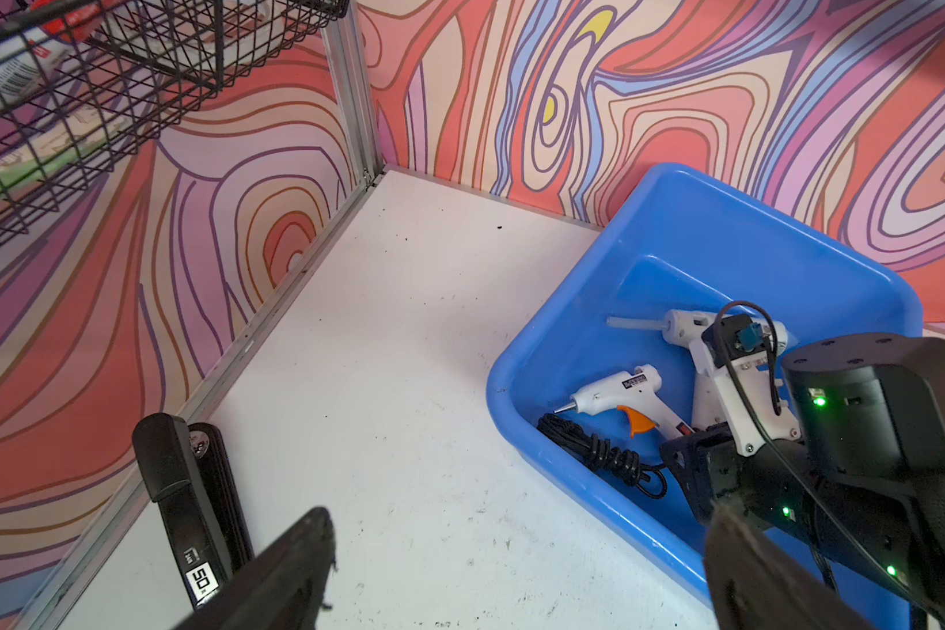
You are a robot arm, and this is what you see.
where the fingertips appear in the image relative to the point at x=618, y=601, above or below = above
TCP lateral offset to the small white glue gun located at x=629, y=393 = 4.6 in to the right
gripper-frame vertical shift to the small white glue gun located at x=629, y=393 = 6.6 in down
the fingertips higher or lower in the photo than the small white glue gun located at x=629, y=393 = lower
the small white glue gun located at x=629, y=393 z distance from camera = 15.9 in
